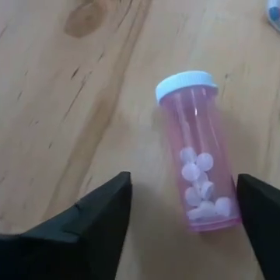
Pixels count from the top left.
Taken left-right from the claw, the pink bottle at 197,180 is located 3 mm to the right.
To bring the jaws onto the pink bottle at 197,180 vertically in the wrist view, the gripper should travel 5 mm up.
